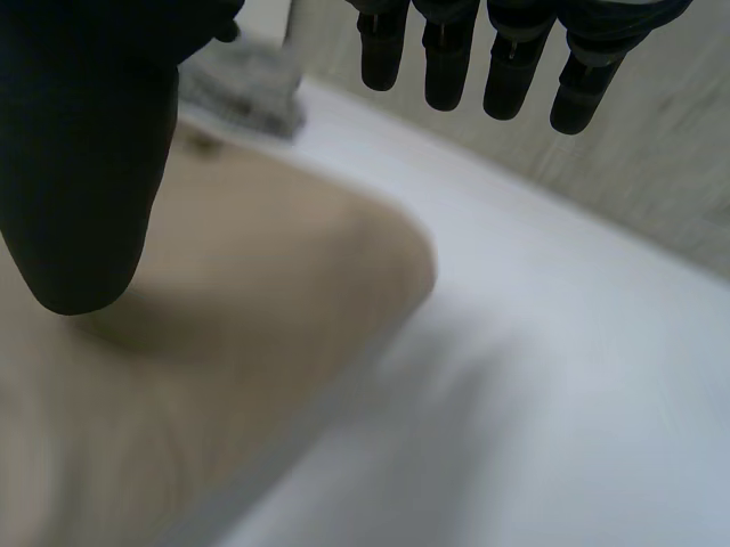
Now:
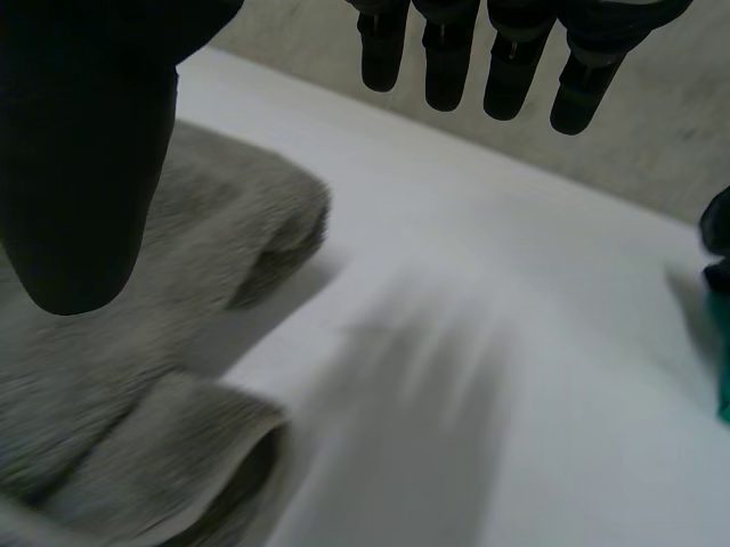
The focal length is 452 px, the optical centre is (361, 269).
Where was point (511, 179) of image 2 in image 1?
[688, 316]
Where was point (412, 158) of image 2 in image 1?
[561, 272]
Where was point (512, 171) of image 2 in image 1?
[686, 304]
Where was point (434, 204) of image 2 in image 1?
[601, 348]
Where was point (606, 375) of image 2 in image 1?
out of view
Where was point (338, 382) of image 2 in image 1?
out of view
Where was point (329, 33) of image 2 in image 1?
[467, 114]
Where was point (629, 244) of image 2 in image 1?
out of view
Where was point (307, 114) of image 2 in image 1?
[435, 199]
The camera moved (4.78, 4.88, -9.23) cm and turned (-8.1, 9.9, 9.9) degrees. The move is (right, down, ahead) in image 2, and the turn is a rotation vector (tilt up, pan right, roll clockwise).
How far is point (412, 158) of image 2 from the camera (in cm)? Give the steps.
Match in image 1: (561, 272)
Lens distortion: small
With the camera's turn undone = (561, 272) rotated by (8.1, -9.9, -9.9) degrees = (468, 183)
Parallax in x = 468 - 412 = 56 px
Pixels from centre = 468 - 361 = 107 px
Depth = (focal length * move right - pixels from centre * move ahead) / parallax = (452 * 4.78 - 107 * (-9.23)) / 56 = (2160.56 - (-987.61)) / 56 = 3148.17 / 56 = 56.2 cm
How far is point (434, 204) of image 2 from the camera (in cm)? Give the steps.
Match in image 1: (601, 348)
Lens distortion: small
With the camera's turn undone = (601, 348) rotated by (8.1, -9.9, -9.9) degrees = (511, 248)
Parallax in x = 511 - 434 = 77 px
Pixels from centre = 511 - 361 = 150 px
Depth = (focal length * move right - pixels from centre * move ahead) / parallax = (452 * 4.78 - 150 * (-9.23)) / 77 = (2160.56 - (-1384.5)) / 77 = 3545.06 / 77 = 46.0 cm
